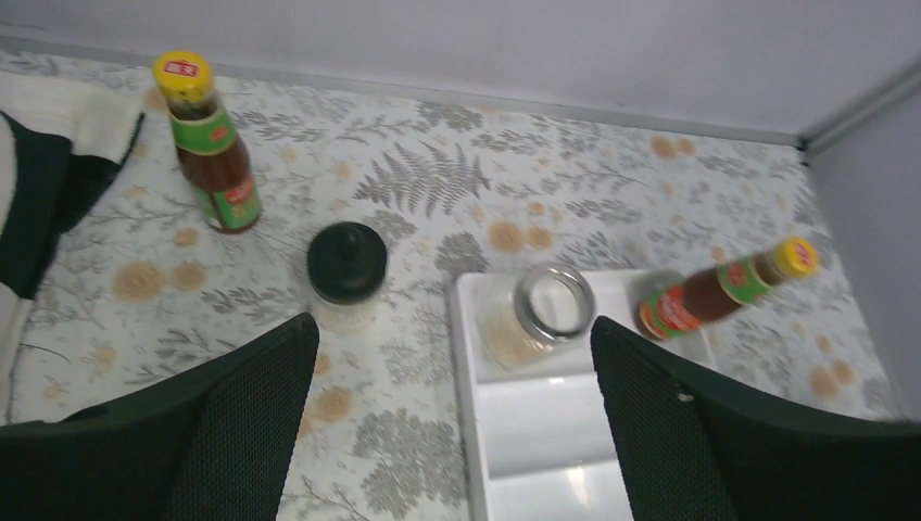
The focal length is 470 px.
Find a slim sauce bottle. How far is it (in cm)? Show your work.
Position in the image: (212, 152)
Edge pixels: (177, 152), (234, 131)
Size in pixels = √((234 - 177)² + (152 - 131)²) = 61 px
Actual size ≈ 4.3 cm
Depth = focal length · actual size / size in pixels = 470 · 4.3 / 61 = 33.1 cm
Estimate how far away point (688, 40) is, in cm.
55.1
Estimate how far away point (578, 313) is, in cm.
39.0
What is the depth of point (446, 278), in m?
0.487
